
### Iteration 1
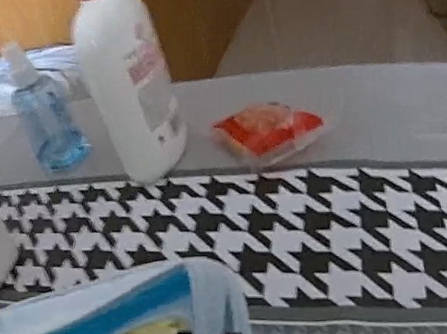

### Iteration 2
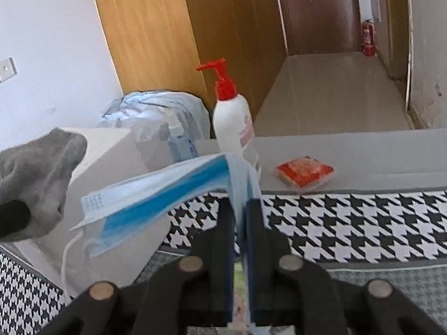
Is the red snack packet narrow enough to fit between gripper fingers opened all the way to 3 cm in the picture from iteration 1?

No

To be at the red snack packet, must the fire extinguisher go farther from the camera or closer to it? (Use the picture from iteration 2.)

closer

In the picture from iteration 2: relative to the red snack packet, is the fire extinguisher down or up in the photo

up

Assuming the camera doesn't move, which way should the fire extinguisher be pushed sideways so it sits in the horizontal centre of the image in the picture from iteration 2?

left

